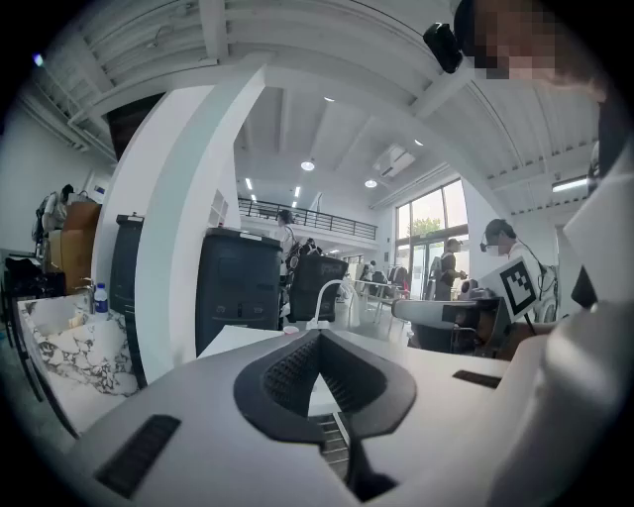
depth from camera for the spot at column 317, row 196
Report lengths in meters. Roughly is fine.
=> 6.5 m
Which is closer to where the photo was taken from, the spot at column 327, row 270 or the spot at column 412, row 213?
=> The spot at column 327, row 270
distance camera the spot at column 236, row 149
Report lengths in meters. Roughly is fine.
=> 4.7 m
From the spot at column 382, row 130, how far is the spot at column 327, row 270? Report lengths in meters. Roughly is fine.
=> 5.0 m
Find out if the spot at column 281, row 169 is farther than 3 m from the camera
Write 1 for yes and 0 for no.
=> 1
